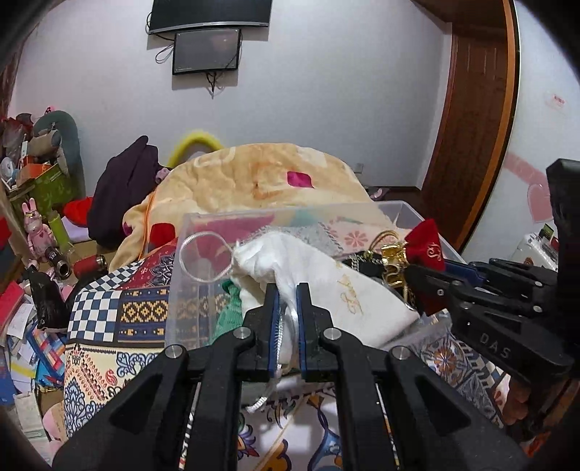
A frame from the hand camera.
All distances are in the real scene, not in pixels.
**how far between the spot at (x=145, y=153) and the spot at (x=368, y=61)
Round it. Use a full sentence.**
The distance separating the spot at (x=145, y=153) and the spot at (x=368, y=61) is roughly 159 centimetres.

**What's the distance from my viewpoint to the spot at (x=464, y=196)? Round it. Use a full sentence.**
By my estimate, the spot at (x=464, y=196) is 153 centimetres from the camera.

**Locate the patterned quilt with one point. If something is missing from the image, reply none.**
(x=109, y=326)

